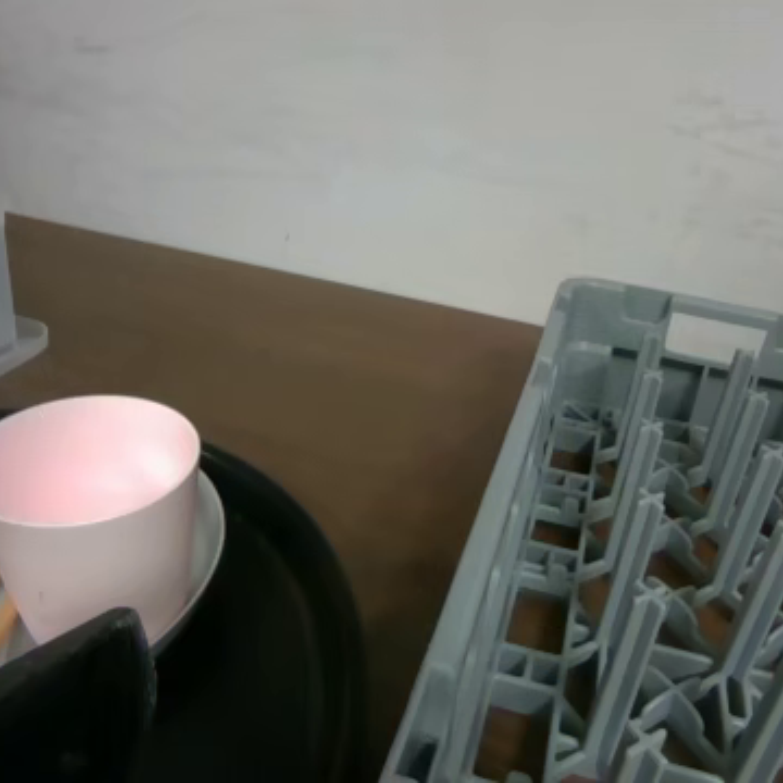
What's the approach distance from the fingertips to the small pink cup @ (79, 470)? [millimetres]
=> 167 mm.
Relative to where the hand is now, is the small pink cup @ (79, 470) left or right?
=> Left.
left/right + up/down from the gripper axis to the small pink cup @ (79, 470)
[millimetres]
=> 162 mm to the left and 74 mm down.
